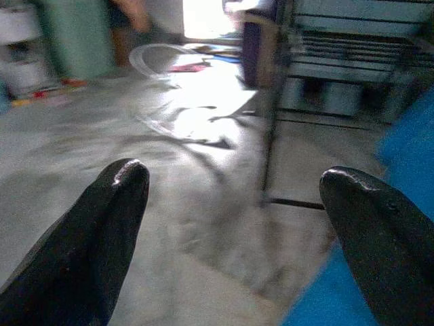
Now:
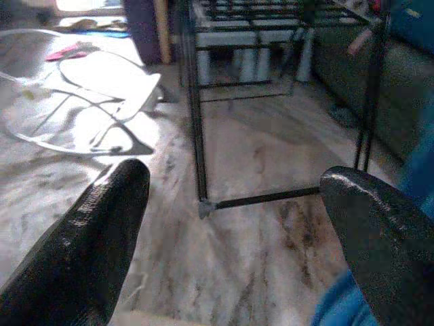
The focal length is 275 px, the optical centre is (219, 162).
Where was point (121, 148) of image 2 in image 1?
[206, 140]
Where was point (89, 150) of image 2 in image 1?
[183, 138]
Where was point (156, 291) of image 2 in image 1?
[207, 247]
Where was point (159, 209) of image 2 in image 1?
[227, 192]
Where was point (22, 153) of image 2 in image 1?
[137, 130]
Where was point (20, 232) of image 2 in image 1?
hidden
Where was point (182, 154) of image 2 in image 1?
[258, 158]
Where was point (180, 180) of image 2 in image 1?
[250, 176]
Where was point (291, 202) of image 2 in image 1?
hidden
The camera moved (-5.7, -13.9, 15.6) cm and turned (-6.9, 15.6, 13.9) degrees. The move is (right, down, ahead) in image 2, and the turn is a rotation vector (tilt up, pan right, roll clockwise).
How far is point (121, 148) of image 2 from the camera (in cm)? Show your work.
Same point in image 1: (206, 140)
Lens distortion: small
Without the rotation = (206, 140) rotated by (6.9, -15.6, -13.9) degrees = (118, 118)
Disparity in y = 118 − 148 = -30 px
Pixels from centre = 118 − 162 = -44 px
Depth = (focal length × move down − pixels from centre × move ahead) ÷ disparity = (275 × (-13.9) − (-44) × 15.6) ÷ (-30) = (-3822.5 − (-686.4)) ÷ (-30) = -3136.1 ÷ (-30) = 104.5 cm
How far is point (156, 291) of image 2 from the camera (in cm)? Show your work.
Same point in image 1: (207, 247)
Lens distortion: small
Without the rotation = (207, 247) rotated by (6.9, -15.6, -13.9) degrees = (149, 224)
Disparity in y = 224 − 291 = -67 px
Pixels from centre = 224 − 162 = 62 px
Depth = (focal length × move down − pixels from centre × move ahead) ÷ disparity = (275 × (-13.9) − 62 × 15.6) ÷ (-67) = (-3822.5 − 967.2) ÷ (-67) = -4789.7 ÷ (-67) = 71.5 cm
